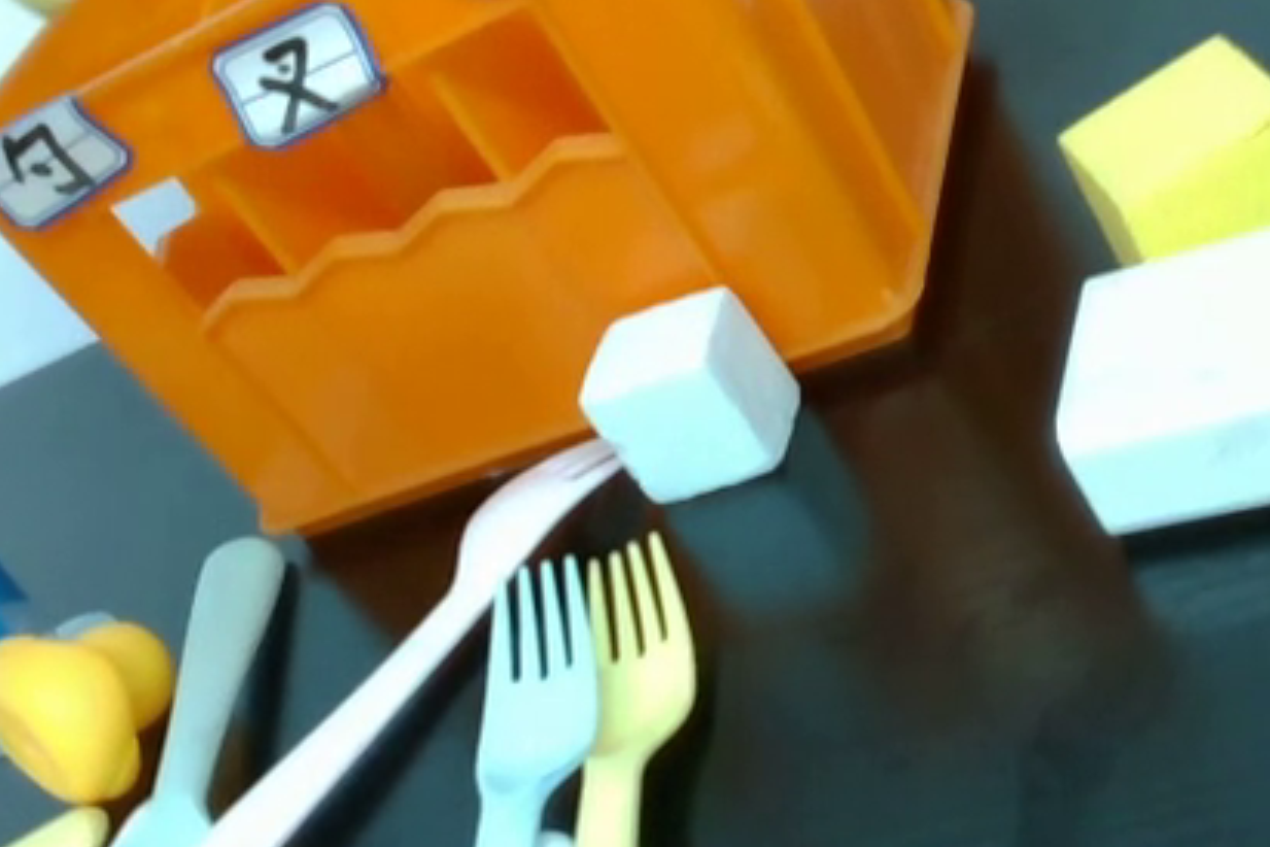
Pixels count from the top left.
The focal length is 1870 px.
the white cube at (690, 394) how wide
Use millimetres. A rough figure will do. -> 46 mm.
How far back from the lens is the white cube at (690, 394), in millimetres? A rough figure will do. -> 409 mm.
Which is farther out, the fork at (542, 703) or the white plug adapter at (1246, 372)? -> The fork.
